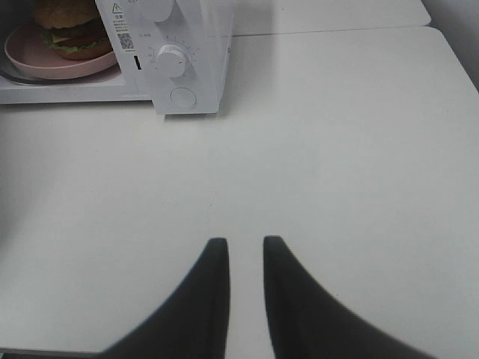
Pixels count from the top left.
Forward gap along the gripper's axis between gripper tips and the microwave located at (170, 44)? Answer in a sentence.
The gripper's remaining advance to be level with the microwave located at (170, 44) is 37.9 cm.
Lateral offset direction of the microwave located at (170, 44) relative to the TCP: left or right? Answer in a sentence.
The side of the gripper that the microwave located at (170, 44) is on is the left.
